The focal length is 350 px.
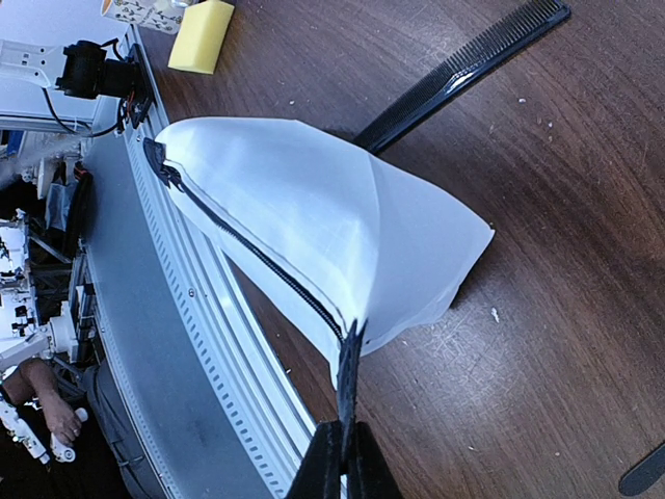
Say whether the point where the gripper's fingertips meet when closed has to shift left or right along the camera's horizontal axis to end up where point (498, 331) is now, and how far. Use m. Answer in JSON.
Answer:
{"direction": "right", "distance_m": 0.092}

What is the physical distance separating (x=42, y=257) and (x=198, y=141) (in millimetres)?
3996

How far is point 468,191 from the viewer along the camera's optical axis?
0.196 metres

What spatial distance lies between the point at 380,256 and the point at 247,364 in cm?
27.5

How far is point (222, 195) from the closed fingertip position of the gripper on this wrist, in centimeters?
9.3

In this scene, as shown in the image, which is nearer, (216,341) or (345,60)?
(345,60)

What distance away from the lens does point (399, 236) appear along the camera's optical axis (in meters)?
0.109

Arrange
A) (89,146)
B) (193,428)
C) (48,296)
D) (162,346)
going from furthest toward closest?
(48,296) → (89,146) → (162,346) → (193,428)

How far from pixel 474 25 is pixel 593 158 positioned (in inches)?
4.34

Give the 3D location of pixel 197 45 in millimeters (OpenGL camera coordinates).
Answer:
(-153, 221, -322)

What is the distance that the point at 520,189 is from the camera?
0.580 ft

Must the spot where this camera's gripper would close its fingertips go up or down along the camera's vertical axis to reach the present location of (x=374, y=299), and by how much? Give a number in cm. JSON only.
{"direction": "up", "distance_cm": 4.0}

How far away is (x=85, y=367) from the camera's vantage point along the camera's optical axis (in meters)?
0.864

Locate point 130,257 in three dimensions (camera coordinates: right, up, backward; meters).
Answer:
(-0.335, -0.016, -0.504)

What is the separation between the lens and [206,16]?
31.2 cm

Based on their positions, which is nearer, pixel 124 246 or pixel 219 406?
pixel 219 406

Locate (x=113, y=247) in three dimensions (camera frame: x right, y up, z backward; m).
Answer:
(-0.412, -0.001, -0.560)

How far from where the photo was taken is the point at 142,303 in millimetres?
478

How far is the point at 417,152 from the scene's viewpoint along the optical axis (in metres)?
0.213

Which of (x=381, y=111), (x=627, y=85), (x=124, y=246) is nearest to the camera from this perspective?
(x=627, y=85)

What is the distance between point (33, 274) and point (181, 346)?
341.5 cm

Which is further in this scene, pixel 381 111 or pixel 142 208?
pixel 142 208

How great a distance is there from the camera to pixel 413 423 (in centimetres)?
22.3

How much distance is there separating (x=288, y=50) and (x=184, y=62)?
0.147 m

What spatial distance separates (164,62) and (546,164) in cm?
51.1

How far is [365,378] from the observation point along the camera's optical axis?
0.247m

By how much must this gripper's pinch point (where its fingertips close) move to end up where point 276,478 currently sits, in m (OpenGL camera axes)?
(-0.066, -0.190, -0.223)
